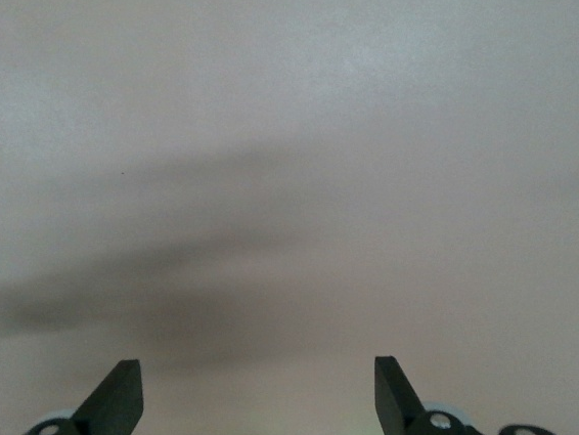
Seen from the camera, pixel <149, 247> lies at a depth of 22 inches.
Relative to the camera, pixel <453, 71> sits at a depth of 19 inches.
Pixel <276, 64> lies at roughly 19 inches from the camera.
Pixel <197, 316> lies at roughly 23 inches from the camera.
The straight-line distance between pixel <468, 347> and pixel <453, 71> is 16 inches.
